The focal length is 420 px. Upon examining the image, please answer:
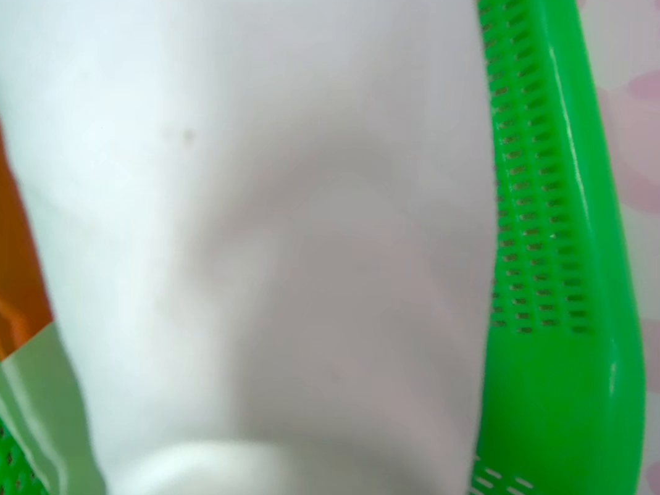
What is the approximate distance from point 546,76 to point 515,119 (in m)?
0.019

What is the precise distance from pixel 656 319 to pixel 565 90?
10.8cm

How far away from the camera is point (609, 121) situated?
201 millimetres

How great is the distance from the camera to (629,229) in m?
0.206

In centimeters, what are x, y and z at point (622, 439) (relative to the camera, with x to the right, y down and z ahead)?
(12.2, 7.6, 18.8)

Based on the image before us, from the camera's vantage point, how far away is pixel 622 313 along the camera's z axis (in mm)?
191

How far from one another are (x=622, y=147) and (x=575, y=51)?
0.153ft

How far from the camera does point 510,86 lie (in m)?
0.200

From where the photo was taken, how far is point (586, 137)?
7.40 inches

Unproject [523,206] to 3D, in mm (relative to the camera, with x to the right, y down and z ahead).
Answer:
(89, -18, 205)

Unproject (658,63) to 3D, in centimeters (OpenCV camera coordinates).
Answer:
(13.4, -7.0, 18.6)

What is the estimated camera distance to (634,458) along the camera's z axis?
0.618ft

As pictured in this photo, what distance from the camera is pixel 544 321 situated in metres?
0.207

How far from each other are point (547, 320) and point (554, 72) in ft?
0.338

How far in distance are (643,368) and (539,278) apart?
0.174 ft

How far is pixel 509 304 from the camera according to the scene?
21.7cm

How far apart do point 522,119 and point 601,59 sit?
41mm

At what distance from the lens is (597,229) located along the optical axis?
18.9 cm
